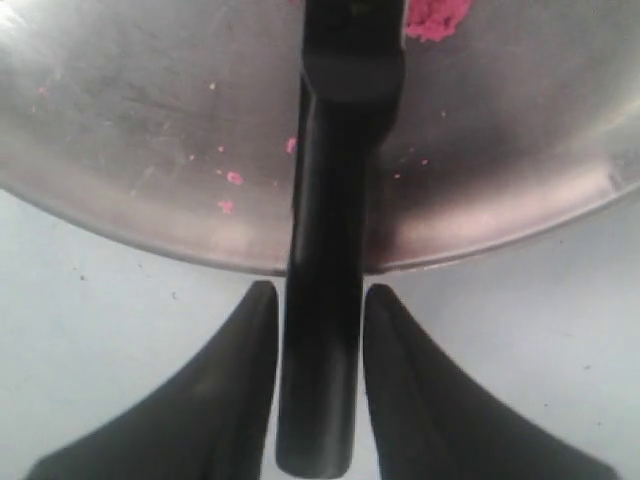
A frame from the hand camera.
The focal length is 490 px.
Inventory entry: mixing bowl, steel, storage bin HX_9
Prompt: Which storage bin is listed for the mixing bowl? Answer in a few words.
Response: Storage bin HX_9

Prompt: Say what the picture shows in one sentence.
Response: A long black handle is between two dark gripper fingers, over a shiny metal dish with pink bits in it on a pale surface.

Prompt: Tell me if the point at (429,161) is nearer to the camera than 20 cm. Reply YES or NO.
Response: YES

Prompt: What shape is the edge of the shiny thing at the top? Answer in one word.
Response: Curved

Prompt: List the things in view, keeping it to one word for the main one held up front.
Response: Handle

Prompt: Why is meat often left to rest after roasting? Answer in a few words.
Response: To keep its juices in

